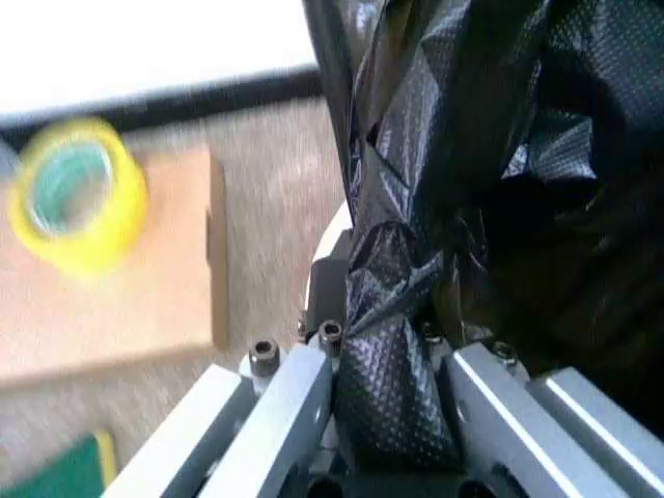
From this vantage point, how far off is the spot at pixel x=112, y=137?
(A) 51.8cm
(B) 35.9cm
-> (B)
Figure out whether the spot at pixel x=308, y=229 or the spot at pixel x=133, y=216 is nearer the camera.
(A) the spot at pixel x=133, y=216
(B) the spot at pixel x=308, y=229
-> (A)
is the spot at pixel x=478, y=447 more distant from the lens than the spot at pixel x=54, y=380
(A) Yes
(B) No
-> (B)
Tell me the distance from the viewpoint to the spot at pixel x=56, y=241.
(A) 89.2cm
(B) 53.9cm
(C) 147.7cm
(D) 32.6cm
-> (D)
the depth at the spot at pixel x=176, y=303?
(A) 19.3cm
(B) 35.0cm
-> (B)
The spot at pixel x=478, y=447 from the spot at pixel x=176, y=303, distance?
(A) 33.5cm
(B) 69.7cm
(C) 145.0cm
-> (A)
I'm wondering how far the spot at pixel x=54, y=380 is from the spot at pixel x=56, y=241.
(A) 4.2cm
(B) 7.0cm
(C) 11.7cm
-> (C)
